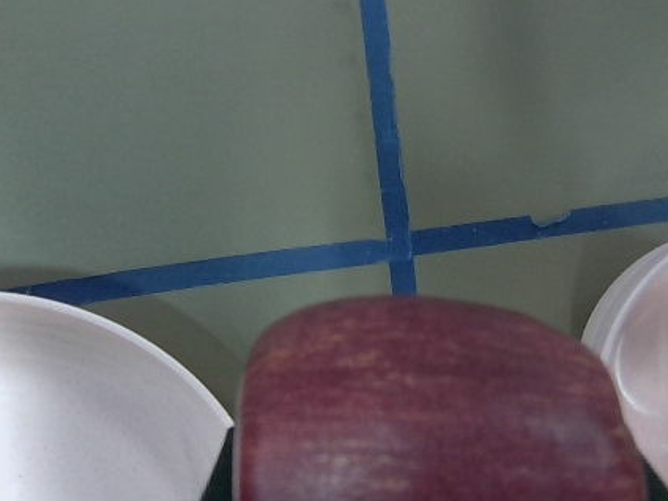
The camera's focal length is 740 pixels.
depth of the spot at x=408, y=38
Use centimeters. 28.0
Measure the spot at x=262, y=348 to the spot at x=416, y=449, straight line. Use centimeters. 4.6
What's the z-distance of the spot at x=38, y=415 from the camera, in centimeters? 27.2
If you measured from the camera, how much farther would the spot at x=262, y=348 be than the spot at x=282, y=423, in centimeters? 2.3
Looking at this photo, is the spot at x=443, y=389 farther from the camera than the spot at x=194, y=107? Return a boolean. false
